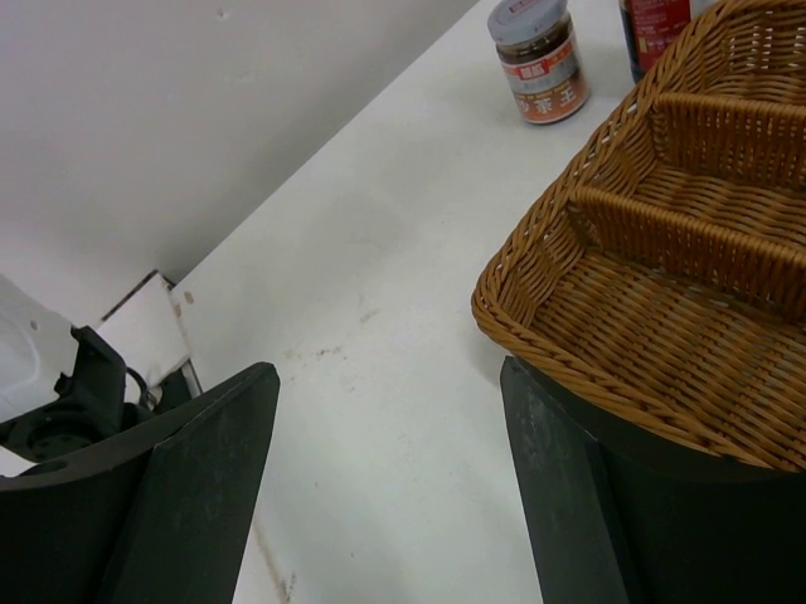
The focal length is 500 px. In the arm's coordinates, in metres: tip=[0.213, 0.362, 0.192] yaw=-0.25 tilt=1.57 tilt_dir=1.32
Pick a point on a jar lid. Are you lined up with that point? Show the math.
Jar lid: pixel (516, 22)
Spot straight below the gripper: (543, 521)
Gap right in the picture ≈ 0.072 m (as if seen from straight overhead; perspective puts the point's pixel left of the landing spot)
Gap up in the picture ≈ 0.326 m
Picture right, in the arm's axes = (cos(yaw), sin(yaw)) = (cos(-0.25), sin(-0.25)) = (0.969, -0.247)
Picture up, in the arm's axes = (-sin(yaw), cos(yaw)) = (0.247, 0.969)
Move = gap right * picture right + gap up * picture up = 0.072 * (0.969, -0.247) + 0.326 * (0.247, 0.969) = (0.150, 0.298) m
Target = tip + move = (0.213, 0.362) + (0.150, 0.298) = (0.363, 0.660) m
Length of the move = sqrt(0.150^2 + 0.298^2) = 0.334 m
Lined up (within 0.02 m)? 0.334 >= 0.02, so no
